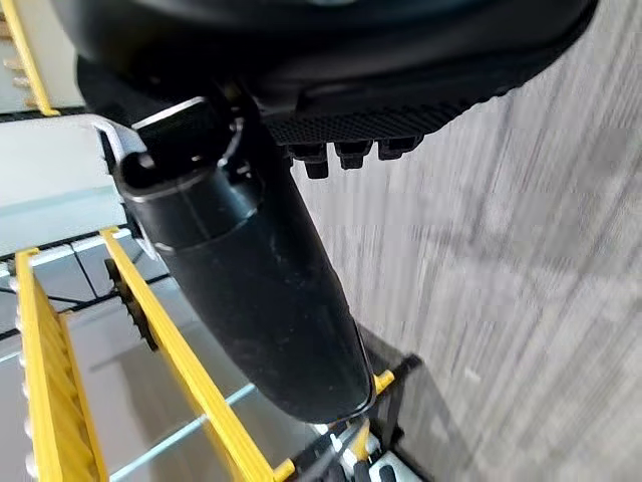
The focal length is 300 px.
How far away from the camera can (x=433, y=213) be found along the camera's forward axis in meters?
0.769

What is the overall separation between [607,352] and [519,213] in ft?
1.005

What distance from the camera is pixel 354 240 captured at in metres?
1.043

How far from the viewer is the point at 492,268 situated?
696 mm

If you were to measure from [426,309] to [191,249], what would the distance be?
2.959 ft

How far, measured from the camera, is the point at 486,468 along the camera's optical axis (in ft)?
2.884

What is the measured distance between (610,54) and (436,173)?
342mm

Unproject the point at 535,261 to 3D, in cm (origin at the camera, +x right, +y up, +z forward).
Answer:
(43.8, -2.4, 62.1)

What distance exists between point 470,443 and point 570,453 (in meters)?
0.274

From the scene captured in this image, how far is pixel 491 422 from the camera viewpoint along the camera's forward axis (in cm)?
82.0

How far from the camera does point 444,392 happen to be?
0.920 meters

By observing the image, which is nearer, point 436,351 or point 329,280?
point 329,280

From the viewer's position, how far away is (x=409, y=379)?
102.7 centimetres

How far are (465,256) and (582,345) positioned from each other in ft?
0.909

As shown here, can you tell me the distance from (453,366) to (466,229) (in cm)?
40.8

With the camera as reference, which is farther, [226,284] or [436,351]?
[436,351]

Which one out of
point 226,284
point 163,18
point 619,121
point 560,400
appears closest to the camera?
point 163,18

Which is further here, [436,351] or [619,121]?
[436,351]

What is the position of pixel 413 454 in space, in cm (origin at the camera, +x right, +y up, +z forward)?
(34.7, -76.4, 113.2)

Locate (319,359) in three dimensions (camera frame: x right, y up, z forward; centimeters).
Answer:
(0.0, -2.9, 8.0)

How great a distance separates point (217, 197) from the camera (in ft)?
0.184

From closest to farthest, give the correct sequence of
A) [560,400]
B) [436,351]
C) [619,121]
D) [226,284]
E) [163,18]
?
[163,18] → [226,284] → [619,121] → [560,400] → [436,351]

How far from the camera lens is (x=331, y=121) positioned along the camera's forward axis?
6.7 cm
